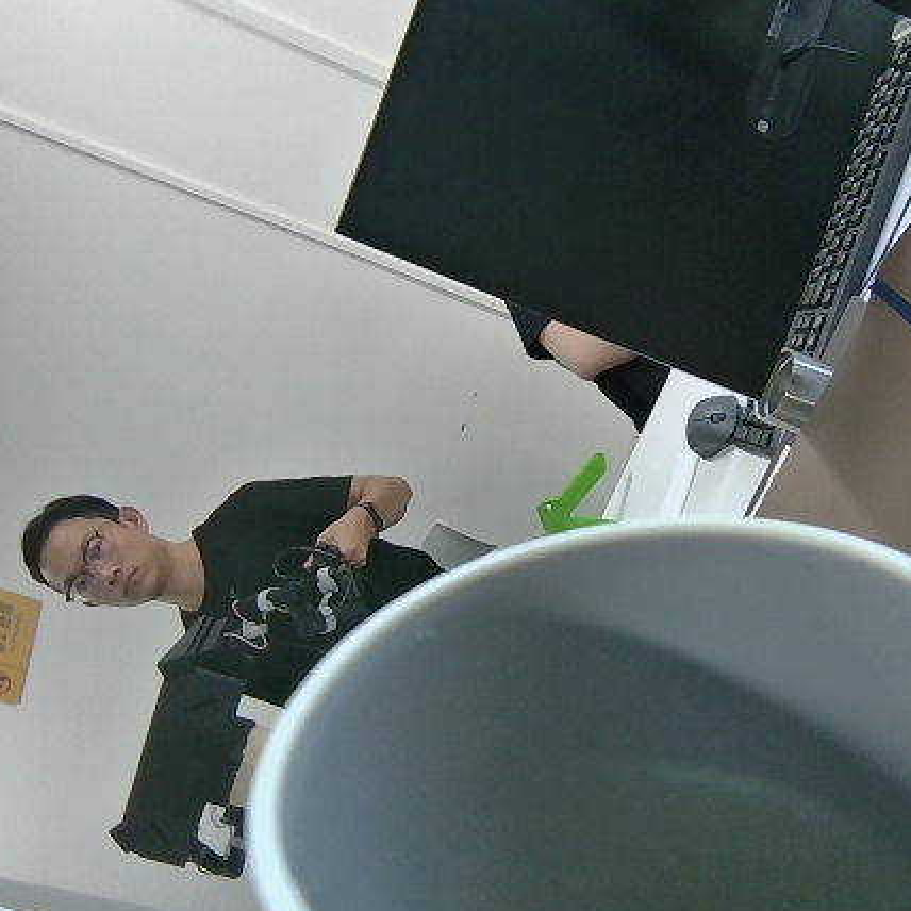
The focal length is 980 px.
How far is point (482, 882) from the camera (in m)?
0.14
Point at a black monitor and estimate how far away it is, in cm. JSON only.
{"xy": [599, 147], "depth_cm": 66.0}
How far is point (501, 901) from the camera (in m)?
0.15
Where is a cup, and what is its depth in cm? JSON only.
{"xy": [697, 743], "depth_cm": 15.4}
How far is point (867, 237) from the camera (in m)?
0.90
